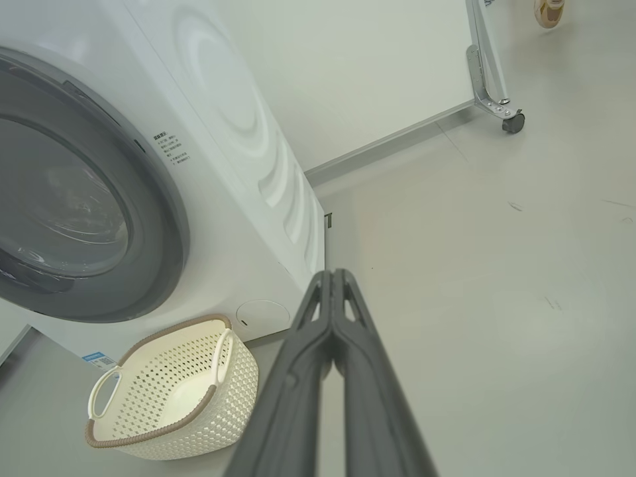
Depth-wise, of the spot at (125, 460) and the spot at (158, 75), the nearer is the spot at (158, 75).
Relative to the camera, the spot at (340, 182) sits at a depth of 115.2 cm.
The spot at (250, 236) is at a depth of 53.2 cm.
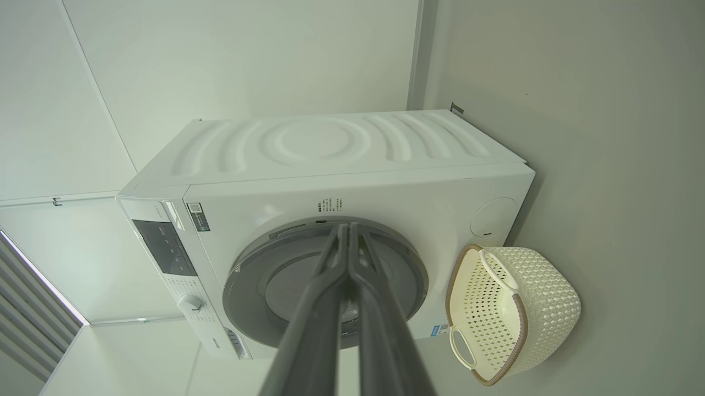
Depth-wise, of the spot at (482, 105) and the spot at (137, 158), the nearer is the spot at (482, 105).
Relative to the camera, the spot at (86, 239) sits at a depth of 114.6 cm.
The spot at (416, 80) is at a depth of 100.9 cm.
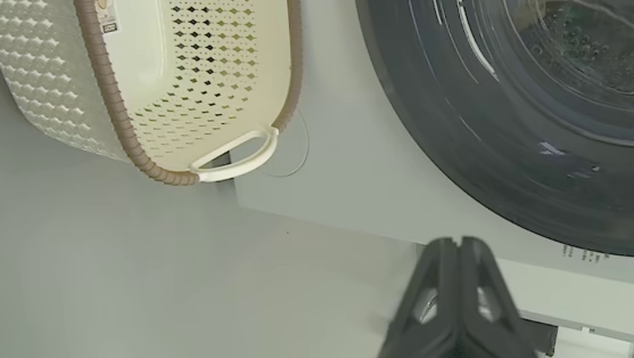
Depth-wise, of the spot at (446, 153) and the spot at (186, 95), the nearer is the spot at (446, 153).
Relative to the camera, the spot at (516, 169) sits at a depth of 45.9 cm.
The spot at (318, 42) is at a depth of 52.5 cm.
